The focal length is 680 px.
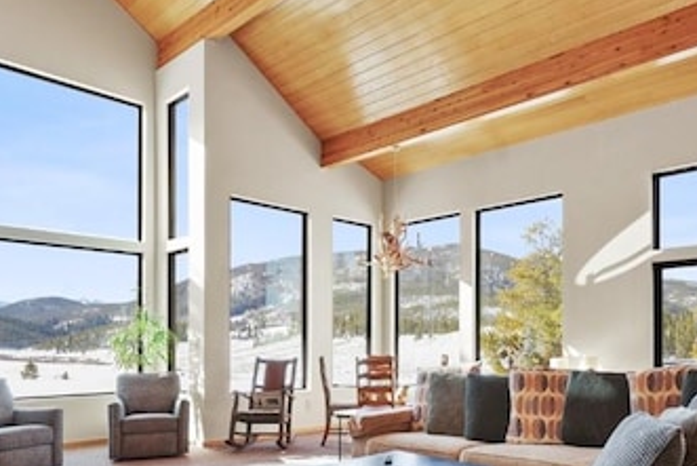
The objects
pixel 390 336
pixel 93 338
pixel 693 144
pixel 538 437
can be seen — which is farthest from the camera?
pixel 390 336

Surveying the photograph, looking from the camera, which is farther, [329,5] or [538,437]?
[329,5]

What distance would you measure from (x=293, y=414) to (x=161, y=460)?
80.7 inches

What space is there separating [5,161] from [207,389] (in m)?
3.02

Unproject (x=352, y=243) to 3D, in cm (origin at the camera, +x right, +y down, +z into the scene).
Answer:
(9, 15, 922)

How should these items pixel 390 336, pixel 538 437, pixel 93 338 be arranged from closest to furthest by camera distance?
pixel 538 437 < pixel 93 338 < pixel 390 336

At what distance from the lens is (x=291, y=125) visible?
27.8 feet

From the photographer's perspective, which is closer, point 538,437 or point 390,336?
point 538,437

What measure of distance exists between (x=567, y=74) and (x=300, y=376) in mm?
4676

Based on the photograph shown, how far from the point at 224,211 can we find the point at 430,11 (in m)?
3.05

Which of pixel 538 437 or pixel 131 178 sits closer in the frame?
pixel 538 437

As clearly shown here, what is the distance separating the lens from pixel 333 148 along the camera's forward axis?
8635 mm

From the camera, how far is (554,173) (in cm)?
755

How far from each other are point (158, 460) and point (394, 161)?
4757mm

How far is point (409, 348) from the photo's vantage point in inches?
358

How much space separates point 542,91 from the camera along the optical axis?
6247 millimetres

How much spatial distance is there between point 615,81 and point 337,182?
3764 millimetres

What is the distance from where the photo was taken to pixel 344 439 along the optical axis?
24.9 ft

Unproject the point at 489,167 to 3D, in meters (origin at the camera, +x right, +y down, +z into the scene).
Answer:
(1.75, -0.80, 8.29)

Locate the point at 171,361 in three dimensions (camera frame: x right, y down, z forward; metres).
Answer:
(-1.91, 1.42, 7.69)

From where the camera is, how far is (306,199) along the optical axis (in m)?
8.55

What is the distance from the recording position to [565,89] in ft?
19.9

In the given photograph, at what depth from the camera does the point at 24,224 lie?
7210 millimetres
